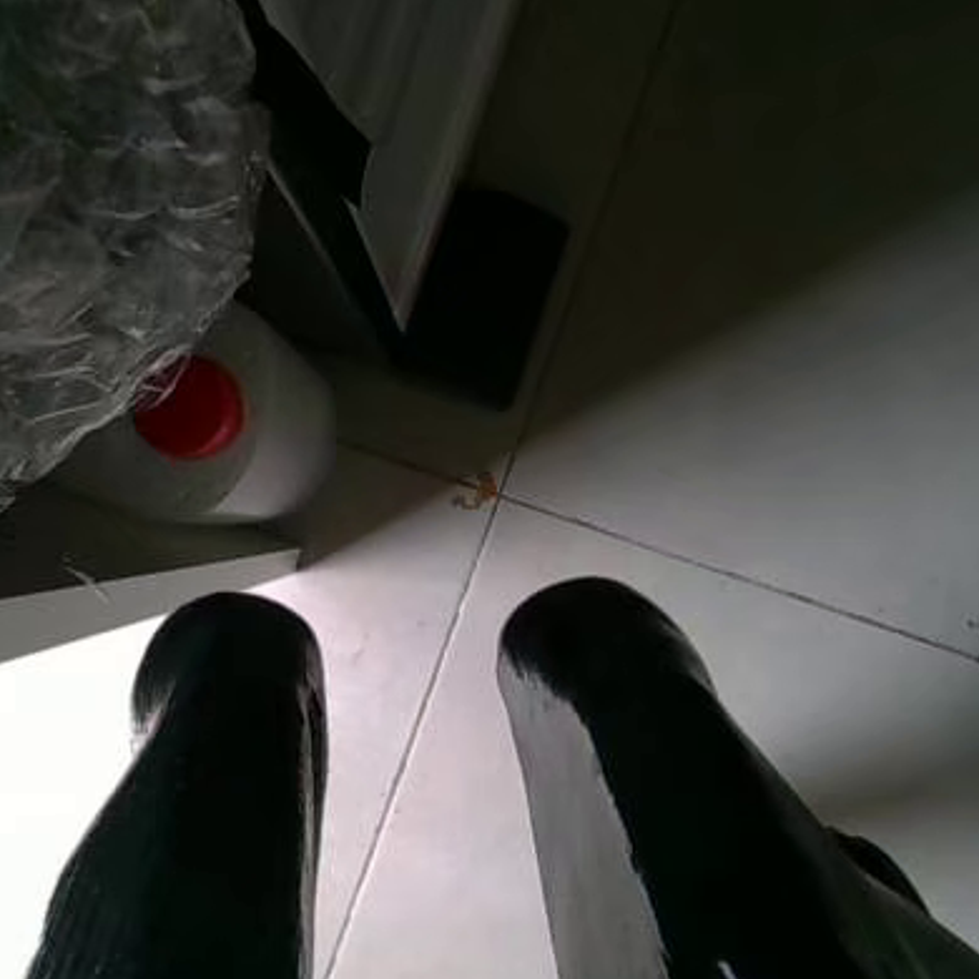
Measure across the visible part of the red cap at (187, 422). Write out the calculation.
True span ~ 4.2 cm
Edges: (158, 451), (234, 378)
Span in the image = sqrt((234 - 158)**2 + (451 - 378)**2) = 105 px
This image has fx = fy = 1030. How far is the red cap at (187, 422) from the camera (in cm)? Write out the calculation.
Depth = focal length * true span / span in the image = 1030 * 4.2 / 105 = 41.2 cm
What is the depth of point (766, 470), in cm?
60.5
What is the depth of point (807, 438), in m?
0.60
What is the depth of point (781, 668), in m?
0.61
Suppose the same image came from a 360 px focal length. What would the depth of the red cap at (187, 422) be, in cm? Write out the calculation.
Depth = focal length * true span / span in the image = 360 * 4.2 / 105 = 14.4 cm
